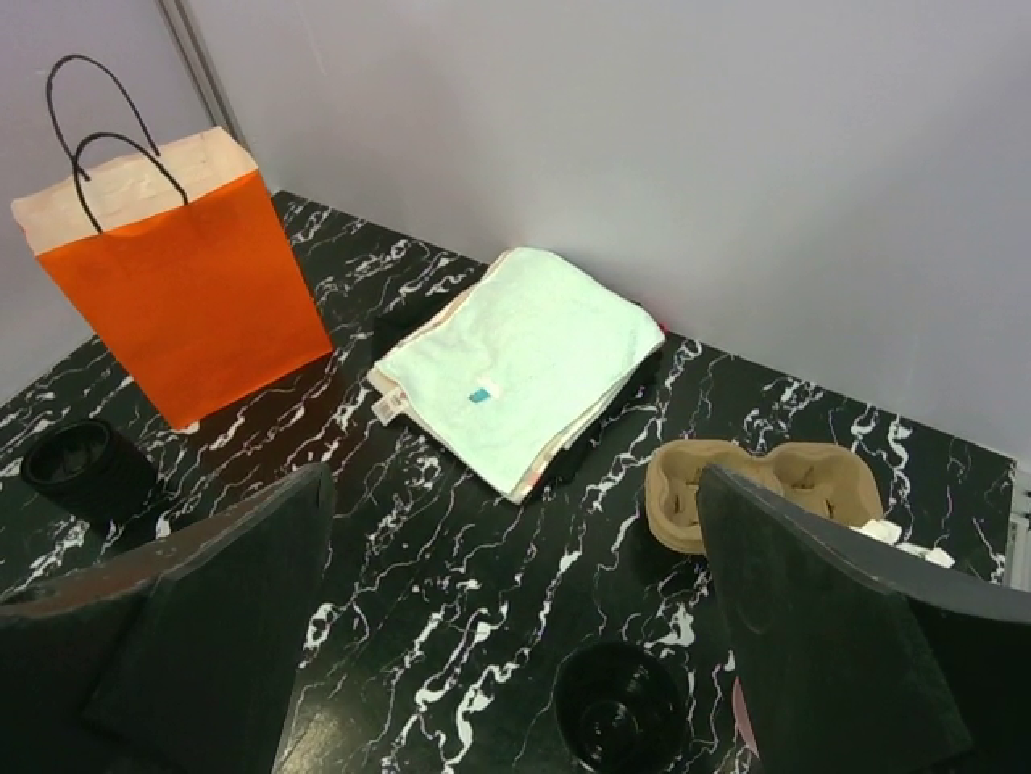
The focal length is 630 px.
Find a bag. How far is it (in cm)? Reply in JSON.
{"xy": [163, 242], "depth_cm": 59.8}
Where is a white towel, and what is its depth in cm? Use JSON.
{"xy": [538, 342], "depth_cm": 75.4}
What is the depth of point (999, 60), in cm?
45.7
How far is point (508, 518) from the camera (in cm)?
67.3
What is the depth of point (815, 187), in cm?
59.1
